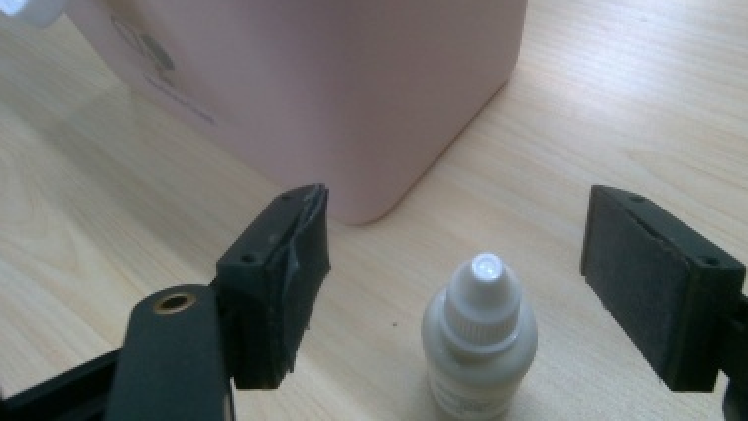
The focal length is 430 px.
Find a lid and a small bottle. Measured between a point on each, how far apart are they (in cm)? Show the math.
Lid: pixel (485, 290), depth ≈ 8.6 cm
Small bottle: pixel (479, 322), depth ≈ 9.3 cm
Offset in the image plane ≈ 0.9 cm
Depth offset = 9.3 − 8.6 = 0.7 cm
Total distance = √(offset in the image plane² + depth offset²) = √(0.9² + 0.7²) = 1.1 cm
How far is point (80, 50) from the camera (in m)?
0.31
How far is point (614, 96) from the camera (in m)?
0.24
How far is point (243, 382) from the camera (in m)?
0.07
